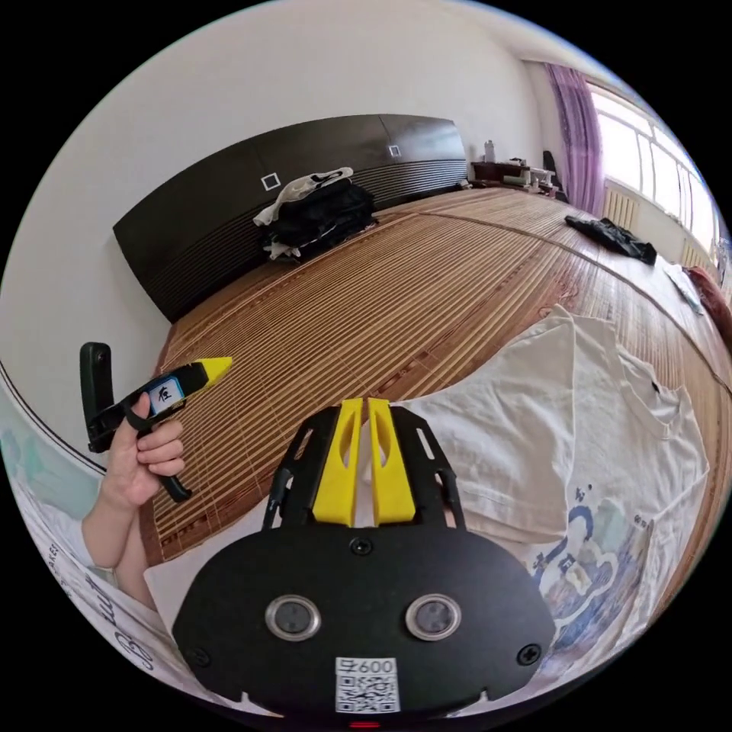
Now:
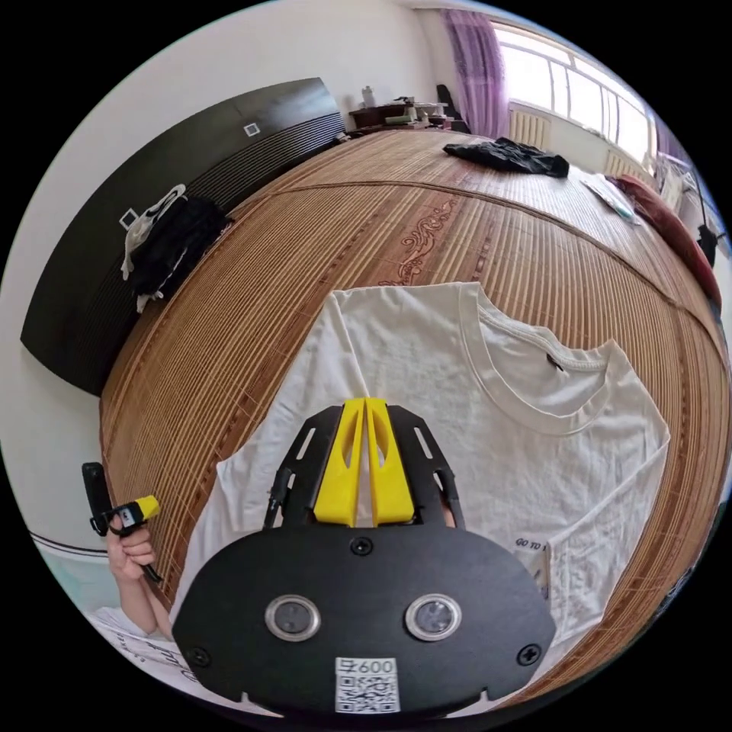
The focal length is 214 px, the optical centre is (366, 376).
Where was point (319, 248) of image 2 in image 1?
[486, 266]
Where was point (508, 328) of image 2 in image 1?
[631, 359]
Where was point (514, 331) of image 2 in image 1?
[634, 361]
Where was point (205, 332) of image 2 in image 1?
[362, 294]
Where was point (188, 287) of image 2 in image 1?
[332, 257]
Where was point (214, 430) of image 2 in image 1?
[372, 374]
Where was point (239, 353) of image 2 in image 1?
[412, 318]
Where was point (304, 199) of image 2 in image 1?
[457, 225]
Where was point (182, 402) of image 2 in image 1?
[324, 342]
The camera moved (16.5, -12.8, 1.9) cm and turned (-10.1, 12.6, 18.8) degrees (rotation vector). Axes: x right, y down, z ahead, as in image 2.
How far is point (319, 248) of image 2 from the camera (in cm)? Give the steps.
Match in image 1: (486, 266)
Lens distortion: too large to triangulate
Depth: about 35.6 cm
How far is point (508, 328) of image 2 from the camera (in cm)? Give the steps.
Match in image 1: (631, 359)
Lens distortion: too large to triangulate
Depth: about 20.7 cm
